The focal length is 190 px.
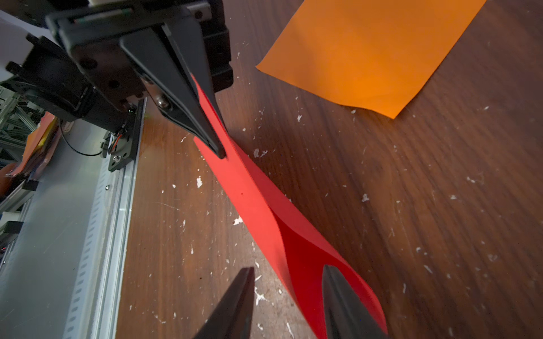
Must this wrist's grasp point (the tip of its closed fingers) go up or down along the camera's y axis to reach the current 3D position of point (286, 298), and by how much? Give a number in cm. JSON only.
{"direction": "down", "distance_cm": 4.2}

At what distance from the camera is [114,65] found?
11.9 cm

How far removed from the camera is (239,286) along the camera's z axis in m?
0.076

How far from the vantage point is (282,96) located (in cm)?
21.7

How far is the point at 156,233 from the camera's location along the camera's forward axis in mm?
245

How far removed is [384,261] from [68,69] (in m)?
0.481

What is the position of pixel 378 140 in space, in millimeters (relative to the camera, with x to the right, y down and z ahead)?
(79, -23, 153)

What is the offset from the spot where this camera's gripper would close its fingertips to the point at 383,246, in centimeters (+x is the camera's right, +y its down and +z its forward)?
(7.0, -0.2, 3.4)

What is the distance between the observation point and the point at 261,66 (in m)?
0.252

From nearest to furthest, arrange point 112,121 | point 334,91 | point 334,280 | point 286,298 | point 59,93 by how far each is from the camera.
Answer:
1. point 334,280
2. point 286,298
3. point 334,91
4. point 59,93
5. point 112,121

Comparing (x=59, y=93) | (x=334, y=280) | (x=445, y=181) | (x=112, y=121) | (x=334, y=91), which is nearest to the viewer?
(x=334, y=280)

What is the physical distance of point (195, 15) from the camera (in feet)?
0.458

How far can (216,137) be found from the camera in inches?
4.91

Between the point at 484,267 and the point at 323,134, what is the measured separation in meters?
0.131

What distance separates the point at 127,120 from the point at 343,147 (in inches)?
16.66

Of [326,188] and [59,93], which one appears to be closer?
[326,188]

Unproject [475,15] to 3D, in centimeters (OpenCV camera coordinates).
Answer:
(15.3, -11.4, 14.8)

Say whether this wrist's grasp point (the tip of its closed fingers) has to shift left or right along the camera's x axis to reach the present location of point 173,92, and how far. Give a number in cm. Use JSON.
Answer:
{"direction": "left", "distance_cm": 6.6}

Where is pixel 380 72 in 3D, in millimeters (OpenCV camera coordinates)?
(90, -82, 170)

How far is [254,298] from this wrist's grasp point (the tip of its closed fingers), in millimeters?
83

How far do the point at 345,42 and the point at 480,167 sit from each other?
0.519ft

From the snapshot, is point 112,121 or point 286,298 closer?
point 286,298

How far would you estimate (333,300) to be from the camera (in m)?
0.078

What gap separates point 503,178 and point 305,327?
15.4 centimetres

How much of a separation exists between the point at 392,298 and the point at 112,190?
0.433 m

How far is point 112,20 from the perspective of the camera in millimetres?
112

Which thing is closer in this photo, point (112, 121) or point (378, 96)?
point (378, 96)
